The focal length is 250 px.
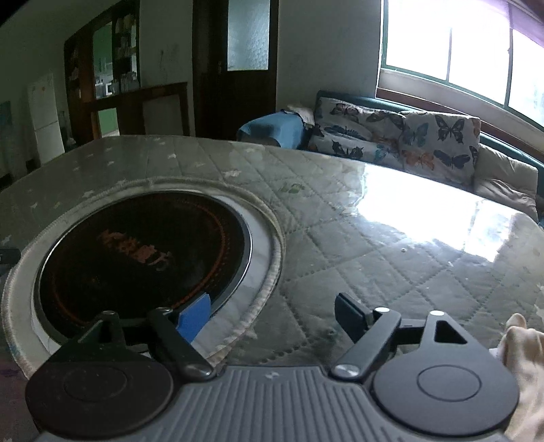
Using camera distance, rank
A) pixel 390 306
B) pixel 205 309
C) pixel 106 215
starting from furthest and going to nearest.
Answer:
1. pixel 106 215
2. pixel 390 306
3. pixel 205 309

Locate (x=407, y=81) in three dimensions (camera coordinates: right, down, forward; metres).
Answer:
(1.193, -1.373, 1.709)

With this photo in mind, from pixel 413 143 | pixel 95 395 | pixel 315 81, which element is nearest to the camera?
pixel 95 395

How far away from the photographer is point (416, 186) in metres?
0.358

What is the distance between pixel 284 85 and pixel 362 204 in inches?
71.61

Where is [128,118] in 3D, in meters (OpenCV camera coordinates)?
(-1.751, -1.395, 2.411)

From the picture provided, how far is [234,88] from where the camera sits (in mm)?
2090

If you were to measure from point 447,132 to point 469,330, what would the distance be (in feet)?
5.252

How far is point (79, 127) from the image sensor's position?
110.16 inches

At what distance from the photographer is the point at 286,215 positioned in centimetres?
26.9

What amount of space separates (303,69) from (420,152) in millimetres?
1052

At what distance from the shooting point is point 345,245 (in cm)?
23.0

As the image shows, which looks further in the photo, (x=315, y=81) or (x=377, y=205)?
(x=315, y=81)

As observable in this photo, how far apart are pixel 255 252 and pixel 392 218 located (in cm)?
16.8

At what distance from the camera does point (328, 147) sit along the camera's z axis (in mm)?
1407

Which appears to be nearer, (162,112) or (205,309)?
(205,309)

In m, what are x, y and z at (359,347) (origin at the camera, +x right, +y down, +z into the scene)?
(0.025, 0.033, 0.066)

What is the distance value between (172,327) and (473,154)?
5.920ft

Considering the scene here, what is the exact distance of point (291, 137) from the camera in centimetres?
131.5

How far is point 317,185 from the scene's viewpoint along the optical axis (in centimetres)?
33.4

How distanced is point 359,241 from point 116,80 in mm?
2744

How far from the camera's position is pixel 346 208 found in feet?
0.936
